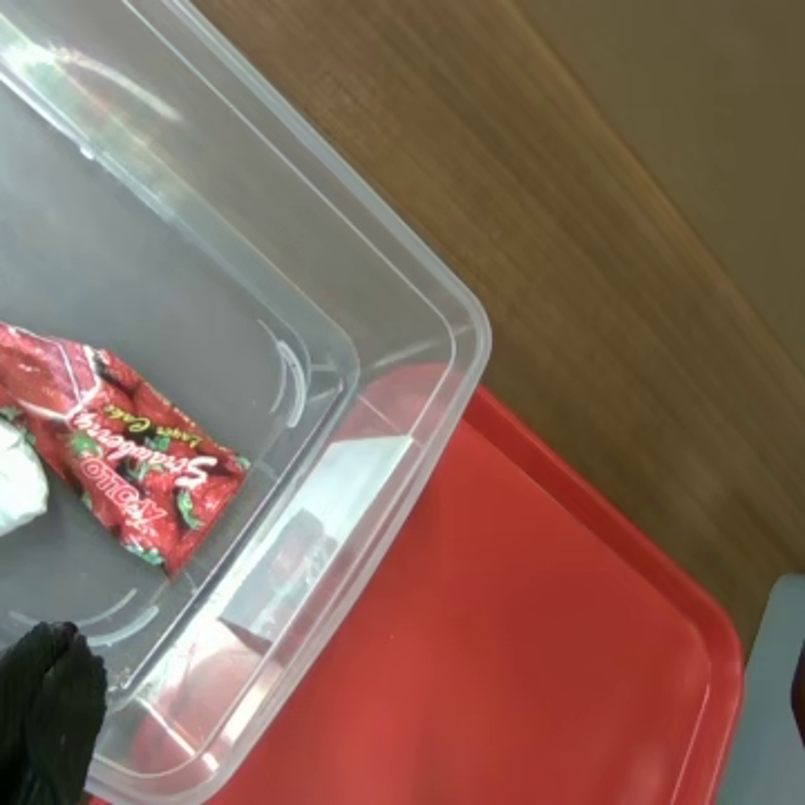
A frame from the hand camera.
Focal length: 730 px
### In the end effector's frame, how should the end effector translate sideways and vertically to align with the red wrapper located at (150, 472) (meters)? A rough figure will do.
left: 0.11 / down: 0.07

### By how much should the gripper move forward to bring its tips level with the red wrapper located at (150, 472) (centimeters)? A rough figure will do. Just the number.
16

